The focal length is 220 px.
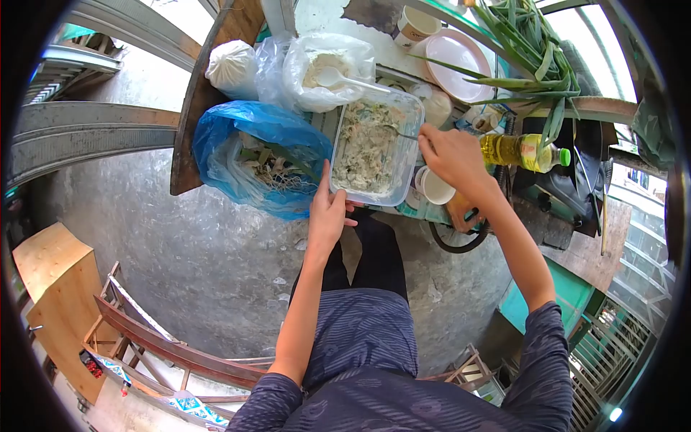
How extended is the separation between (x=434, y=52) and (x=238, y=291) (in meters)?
1.705

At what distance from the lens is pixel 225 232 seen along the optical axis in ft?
4.056

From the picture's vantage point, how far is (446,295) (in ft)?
5.759

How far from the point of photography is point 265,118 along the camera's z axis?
0.786 feet

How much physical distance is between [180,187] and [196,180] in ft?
0.147

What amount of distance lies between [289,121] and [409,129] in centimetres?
23.3

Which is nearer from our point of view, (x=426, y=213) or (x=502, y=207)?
(x=502, y=207)

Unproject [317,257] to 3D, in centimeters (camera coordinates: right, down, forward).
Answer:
(-3.9, 6.3, 30.4)

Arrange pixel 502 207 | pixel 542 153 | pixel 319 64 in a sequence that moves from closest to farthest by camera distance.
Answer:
pixel 502 207 < pixel 319 64 < pixel 542 153

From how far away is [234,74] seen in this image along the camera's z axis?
214mm

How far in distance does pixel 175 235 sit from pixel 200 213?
1.019 feet

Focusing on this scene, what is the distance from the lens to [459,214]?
19.53 inches

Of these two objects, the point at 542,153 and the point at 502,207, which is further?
the point at 542,153

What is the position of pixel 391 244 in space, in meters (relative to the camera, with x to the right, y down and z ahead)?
(0.156, 0.107, 0.741)

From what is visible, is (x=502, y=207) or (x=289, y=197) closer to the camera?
(x=502, y=207)

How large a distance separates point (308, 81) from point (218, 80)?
0.148 m

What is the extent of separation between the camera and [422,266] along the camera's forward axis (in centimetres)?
153.0

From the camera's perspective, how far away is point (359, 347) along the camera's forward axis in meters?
0.360

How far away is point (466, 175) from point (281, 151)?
0.292 meters

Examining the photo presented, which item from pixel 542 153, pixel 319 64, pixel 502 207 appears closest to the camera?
pixel 502 207

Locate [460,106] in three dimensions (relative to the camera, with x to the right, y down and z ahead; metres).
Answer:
(0.257, -0.239, 0.408)

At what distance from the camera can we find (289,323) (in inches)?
12.07

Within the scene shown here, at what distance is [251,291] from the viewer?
1394 millimetres
